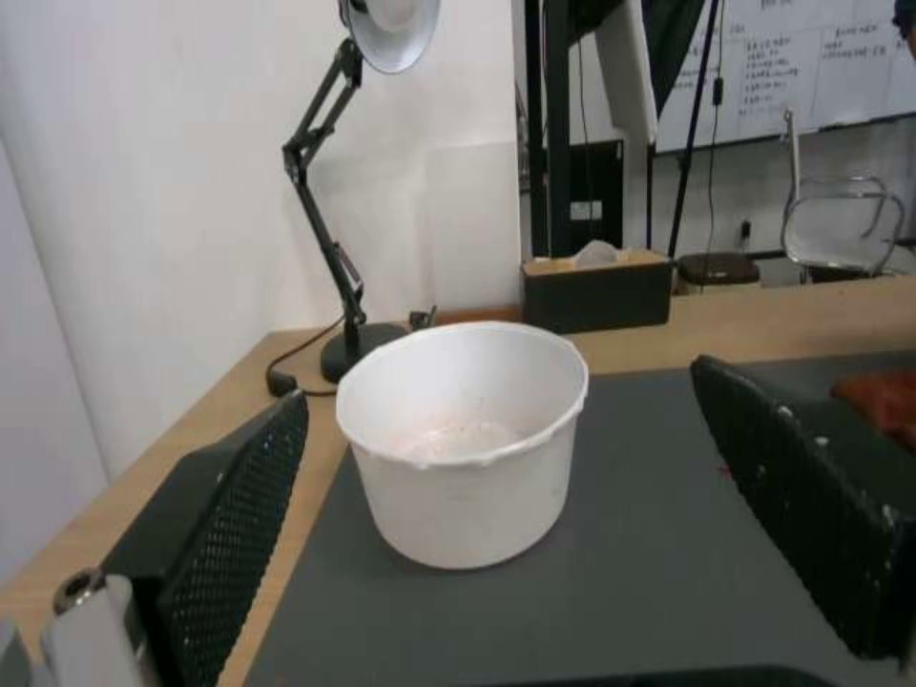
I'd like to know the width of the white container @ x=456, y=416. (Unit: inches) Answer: 7.4 inches
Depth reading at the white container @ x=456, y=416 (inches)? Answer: 21.7 inches
